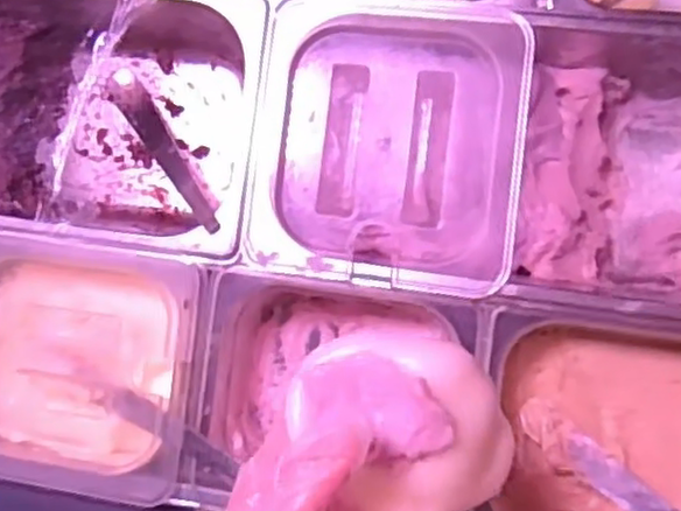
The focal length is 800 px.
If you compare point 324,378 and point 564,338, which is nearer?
point 324,378

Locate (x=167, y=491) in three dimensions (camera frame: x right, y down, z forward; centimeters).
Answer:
(-11.1, 14.8, 50.9)

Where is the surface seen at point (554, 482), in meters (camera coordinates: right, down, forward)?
(0.136, 0.146, 0.558)

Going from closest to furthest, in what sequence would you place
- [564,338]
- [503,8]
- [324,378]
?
1. [324,378]
2. [503,8]
3. [564,338]

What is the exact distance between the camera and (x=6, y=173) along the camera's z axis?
1.873 ft

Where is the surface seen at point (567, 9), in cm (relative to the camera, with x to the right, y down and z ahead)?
(13.4, -14.9, 49.1)

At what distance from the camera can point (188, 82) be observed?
1.995ft

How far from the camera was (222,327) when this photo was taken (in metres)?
0.52

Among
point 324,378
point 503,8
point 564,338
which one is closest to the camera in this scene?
point 324,378

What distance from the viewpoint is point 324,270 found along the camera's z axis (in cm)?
50.1

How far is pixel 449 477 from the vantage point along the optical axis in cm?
35.3

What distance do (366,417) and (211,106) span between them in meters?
0.34

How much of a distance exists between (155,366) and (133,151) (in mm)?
172

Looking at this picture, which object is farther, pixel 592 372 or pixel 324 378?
pixel 592 372

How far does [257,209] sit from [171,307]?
0.08 meters

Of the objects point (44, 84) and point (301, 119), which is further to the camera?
point (44, 84)

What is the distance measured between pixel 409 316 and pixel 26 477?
27.6 cm

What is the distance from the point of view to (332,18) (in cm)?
50.4

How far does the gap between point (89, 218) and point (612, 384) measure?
36.2cm

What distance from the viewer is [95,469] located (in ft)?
1.64

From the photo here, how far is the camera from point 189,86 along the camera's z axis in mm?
609

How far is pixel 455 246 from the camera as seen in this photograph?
19.97 inches

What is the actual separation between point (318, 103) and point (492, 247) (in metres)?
0.14
